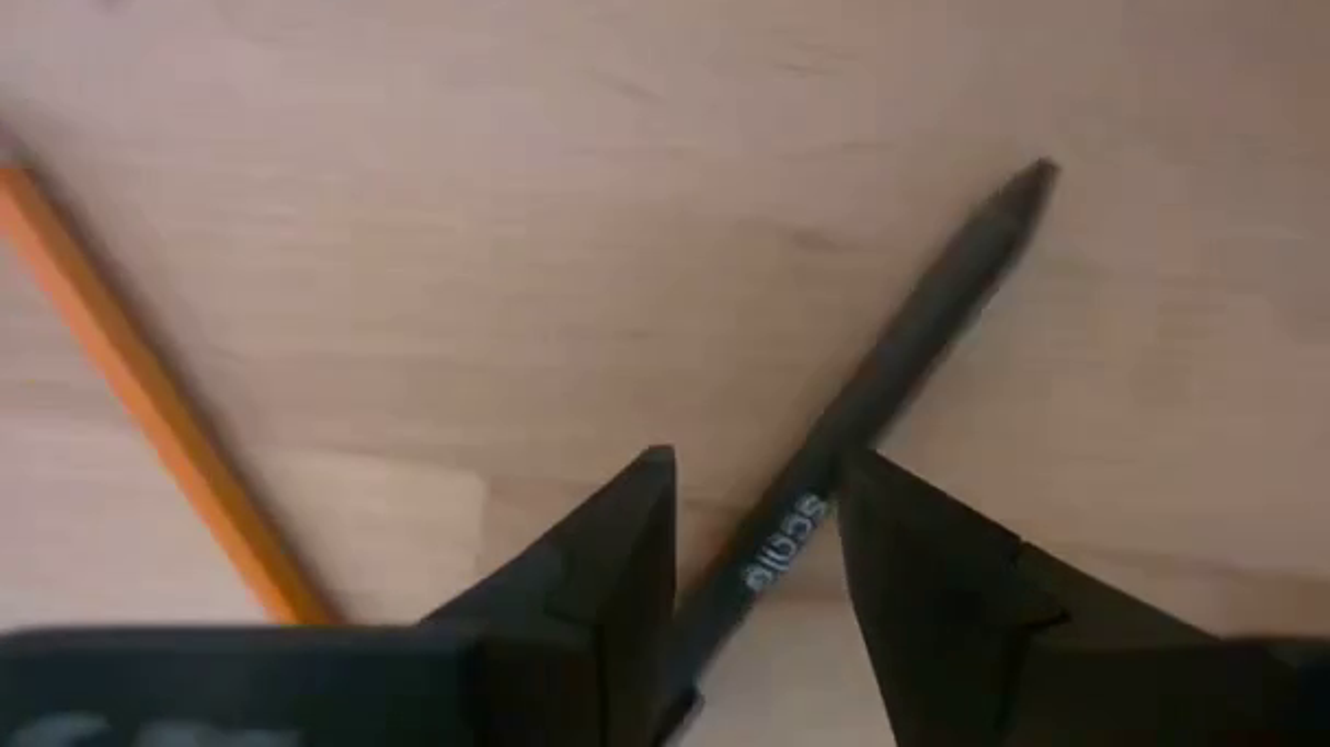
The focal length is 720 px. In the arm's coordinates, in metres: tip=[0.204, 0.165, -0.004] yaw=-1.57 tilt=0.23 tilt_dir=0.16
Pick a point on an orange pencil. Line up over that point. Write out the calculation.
Orange pencil: at (66, 272)
Spot straight below the gripper: (763, 453)
Offset right in the picture ≈ -0.113 m
Offset up in the picture ≈ 0.030 m
Picture right, in the arm's axes = (cos(yaw), sin(yaw)) = (cos(-1.57), sin(-1.57)) = (0.001, -1.000)
Picture up, in the arm's axes = (-sin(yaw), cos(yaw)) = (1.000, 0.001)
Move = offset right × picture right + offset up × picture up = -0.113 × (0.001, -1.000) + 0.030 × (1.000, 0.001) = (0.030, 0.113) m
Goal = tip + move = (0.204, 0.165) + (0.030, 0.113) = (0.234, 0.278) m
Length of the move = √(0.030² + 0.113²) = 0.117 m
Lined up to begin with (within 0.02 m)? 0.117 ≥ 0.02, so no
